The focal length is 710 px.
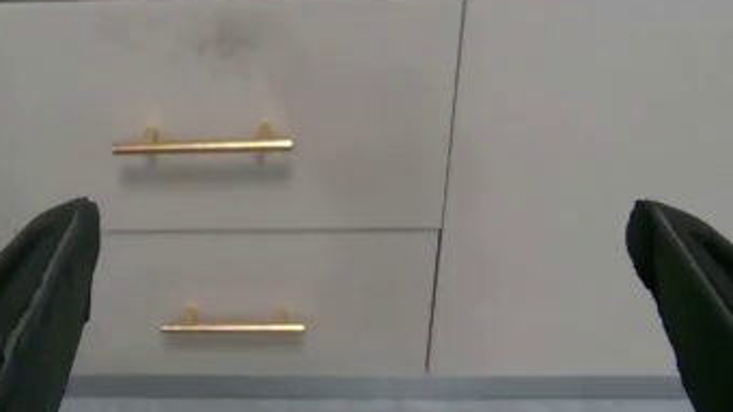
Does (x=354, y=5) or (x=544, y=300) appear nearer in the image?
(x=354, y=5)

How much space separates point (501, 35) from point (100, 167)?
1.204 feet

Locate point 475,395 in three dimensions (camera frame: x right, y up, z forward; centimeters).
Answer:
(13.0, -22.7, 84.8)

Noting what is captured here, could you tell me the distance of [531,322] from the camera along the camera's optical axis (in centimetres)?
79.4

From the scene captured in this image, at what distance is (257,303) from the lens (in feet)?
2.490

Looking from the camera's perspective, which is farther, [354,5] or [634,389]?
[634,389]

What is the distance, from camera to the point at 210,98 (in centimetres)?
59.0

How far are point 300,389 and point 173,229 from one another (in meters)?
0.276

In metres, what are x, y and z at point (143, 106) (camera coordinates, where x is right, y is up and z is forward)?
(-0.190, 0.085, 0.592)

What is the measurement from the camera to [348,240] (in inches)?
27.67

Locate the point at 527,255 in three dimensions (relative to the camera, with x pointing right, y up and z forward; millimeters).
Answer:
(161, -50, 724)

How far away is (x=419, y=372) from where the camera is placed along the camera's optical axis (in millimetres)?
855

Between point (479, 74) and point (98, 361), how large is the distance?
1.848 ft

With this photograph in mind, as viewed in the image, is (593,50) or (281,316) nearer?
(593,50)

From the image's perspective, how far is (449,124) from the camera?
0.616 metres

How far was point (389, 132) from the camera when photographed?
621mm

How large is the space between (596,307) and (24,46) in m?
0.618

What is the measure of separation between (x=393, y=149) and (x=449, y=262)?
15.3cm

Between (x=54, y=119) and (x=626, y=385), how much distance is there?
2.315ft

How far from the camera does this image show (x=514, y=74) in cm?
58.8

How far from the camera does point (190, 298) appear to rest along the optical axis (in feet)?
2.464
